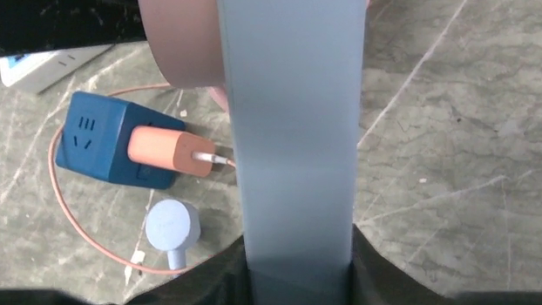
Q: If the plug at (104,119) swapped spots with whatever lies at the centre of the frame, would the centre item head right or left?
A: left
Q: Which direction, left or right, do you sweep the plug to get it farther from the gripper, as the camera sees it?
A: left
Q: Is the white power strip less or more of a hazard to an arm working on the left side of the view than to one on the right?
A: more
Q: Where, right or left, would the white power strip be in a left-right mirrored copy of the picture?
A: right
